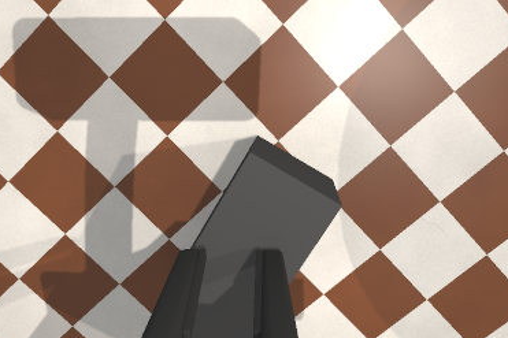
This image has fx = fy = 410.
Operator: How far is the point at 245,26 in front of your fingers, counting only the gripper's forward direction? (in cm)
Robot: 5.1 centimeters.
